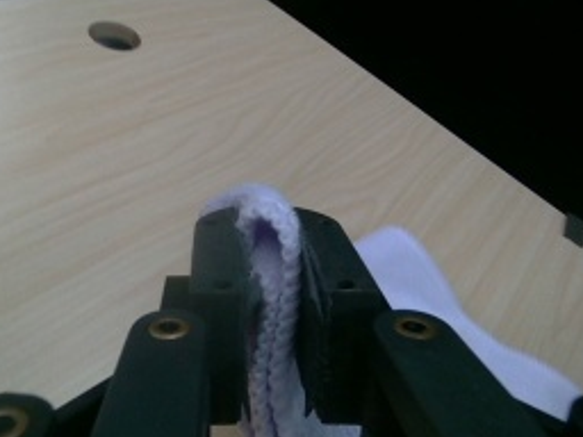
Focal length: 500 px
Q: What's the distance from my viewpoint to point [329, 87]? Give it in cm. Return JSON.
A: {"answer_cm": 53.5}
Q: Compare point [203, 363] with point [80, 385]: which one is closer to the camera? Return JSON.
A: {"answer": "point [203, 363]"}
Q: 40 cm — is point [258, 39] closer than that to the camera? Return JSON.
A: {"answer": false}
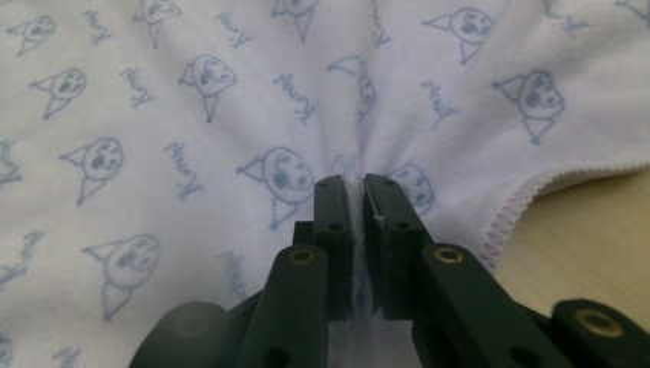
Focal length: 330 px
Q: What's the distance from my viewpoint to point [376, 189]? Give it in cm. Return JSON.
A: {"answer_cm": 9.6}
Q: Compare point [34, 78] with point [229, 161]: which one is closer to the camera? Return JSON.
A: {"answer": "point [229, 161]"}
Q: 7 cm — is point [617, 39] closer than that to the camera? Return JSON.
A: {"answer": false}
